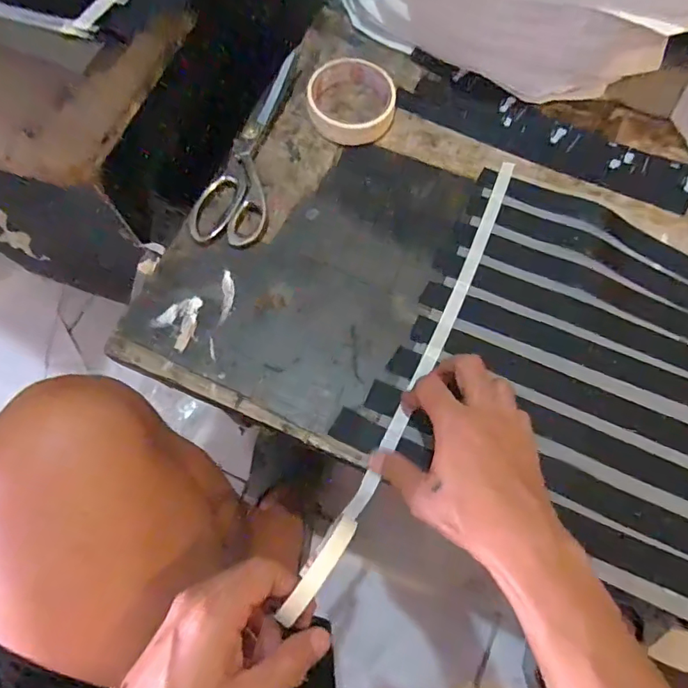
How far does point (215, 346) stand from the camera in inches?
16.94

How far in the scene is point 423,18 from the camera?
534 mm

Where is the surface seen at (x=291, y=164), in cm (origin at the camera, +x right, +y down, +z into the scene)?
(-5.2, -17.9, 50.0)

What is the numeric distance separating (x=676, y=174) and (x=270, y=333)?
0.429 meters

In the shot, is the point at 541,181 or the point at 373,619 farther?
the point at 373,619

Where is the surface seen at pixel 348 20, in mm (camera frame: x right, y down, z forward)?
(5, -364, 565)

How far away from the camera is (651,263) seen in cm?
46.4

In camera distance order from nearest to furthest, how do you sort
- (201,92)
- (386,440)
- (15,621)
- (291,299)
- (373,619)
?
(15,621), (386,440), (291,299), (201,92), (373,619)

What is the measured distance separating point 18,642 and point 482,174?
0.527m

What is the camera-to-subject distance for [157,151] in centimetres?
56.6

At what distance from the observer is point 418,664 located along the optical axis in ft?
2.168

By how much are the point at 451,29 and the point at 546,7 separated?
0.308 feet

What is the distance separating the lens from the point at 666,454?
0.406 m

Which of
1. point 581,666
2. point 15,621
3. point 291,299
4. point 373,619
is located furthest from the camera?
point 373,619

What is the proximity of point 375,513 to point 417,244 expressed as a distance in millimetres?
413

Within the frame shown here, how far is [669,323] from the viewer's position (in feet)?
1.458

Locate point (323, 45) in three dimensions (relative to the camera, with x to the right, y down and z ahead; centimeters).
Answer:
(-2.3, -33.1, 55.8)

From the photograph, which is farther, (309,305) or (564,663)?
(309,305)

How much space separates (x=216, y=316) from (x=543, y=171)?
353mm

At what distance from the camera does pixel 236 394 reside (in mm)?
415

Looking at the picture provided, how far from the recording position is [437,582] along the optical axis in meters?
0.687

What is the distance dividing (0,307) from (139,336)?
1.960 ft

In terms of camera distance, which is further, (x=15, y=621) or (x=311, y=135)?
(x=311, y=135)
